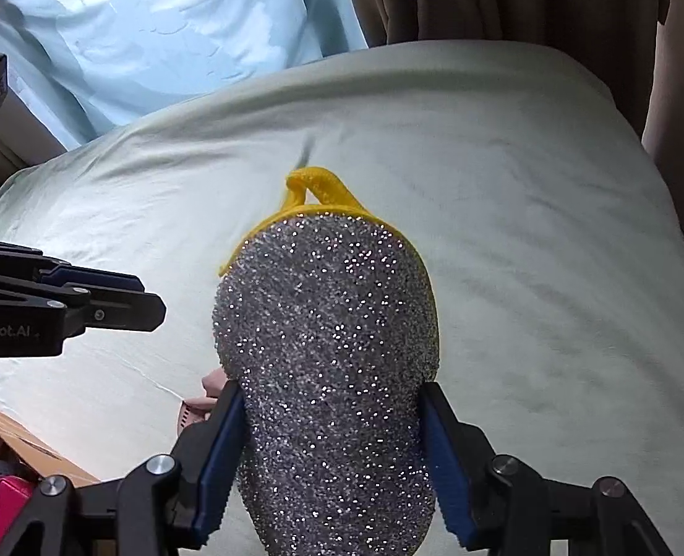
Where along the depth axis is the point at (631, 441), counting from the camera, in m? 0.181
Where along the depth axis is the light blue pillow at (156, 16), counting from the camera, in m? 0.717
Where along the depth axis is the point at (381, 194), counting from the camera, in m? 0.371
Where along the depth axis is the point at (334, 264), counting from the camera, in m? 0.110
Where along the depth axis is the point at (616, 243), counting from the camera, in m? 0.266
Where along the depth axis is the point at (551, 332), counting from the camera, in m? 0.245
